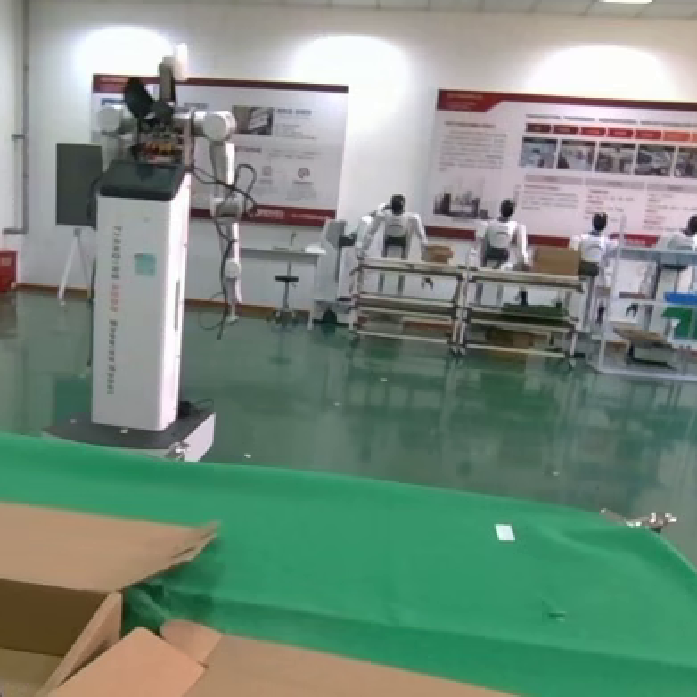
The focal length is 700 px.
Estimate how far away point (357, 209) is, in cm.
653.9
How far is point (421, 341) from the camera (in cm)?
631.4
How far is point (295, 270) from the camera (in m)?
6.653
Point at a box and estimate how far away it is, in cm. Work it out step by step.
Pixel: (551, 261)
Opposite edges: (534, 259), (578, 263)
Apparent span = sqrt((578 - 534)^2 + (263 - 259)^2) = 44 px
True span: about 36.3 cm
Distance = focal length * true span / apparent span = 700 * 36.3 / 44 = 577.5 cm
